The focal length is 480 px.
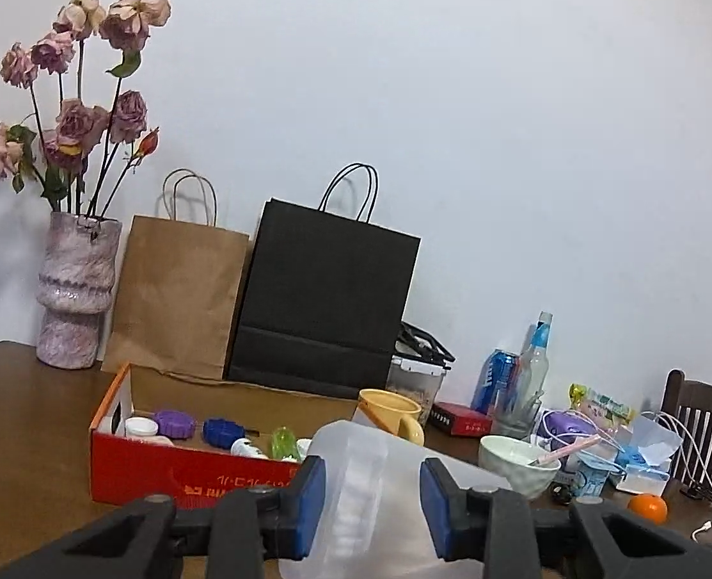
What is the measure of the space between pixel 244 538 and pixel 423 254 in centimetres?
84.6

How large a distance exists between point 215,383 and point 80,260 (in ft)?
0.958

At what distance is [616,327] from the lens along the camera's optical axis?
40.79 inches

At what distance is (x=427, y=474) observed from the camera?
0.428 ft

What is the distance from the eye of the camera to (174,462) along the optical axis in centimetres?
37.2

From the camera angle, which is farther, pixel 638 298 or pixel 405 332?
pixel 638 298

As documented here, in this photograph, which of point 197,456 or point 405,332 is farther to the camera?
point 405,332

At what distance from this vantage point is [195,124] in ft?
2.550

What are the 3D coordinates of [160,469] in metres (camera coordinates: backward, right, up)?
(-0.369, -0.172, -0.151)

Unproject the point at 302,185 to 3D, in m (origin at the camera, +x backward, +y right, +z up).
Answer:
(-0.833, -0.095, 0.185)

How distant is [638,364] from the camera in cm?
107.0

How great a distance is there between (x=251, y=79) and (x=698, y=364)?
137.2cm

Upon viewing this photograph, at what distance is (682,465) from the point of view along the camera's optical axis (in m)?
0.976

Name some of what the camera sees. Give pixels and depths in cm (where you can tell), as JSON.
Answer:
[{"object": "translucent plastic container", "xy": [371, 456]}, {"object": "open red cardboard box", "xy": [186, 478], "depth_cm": 37.6}]

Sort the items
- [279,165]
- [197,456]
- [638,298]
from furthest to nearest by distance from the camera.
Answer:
[638,298] > [279,165] > [197,456]

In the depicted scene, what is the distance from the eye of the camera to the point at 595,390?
1.042 m

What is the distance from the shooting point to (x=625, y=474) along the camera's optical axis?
707 mm

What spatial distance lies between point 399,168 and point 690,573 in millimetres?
866
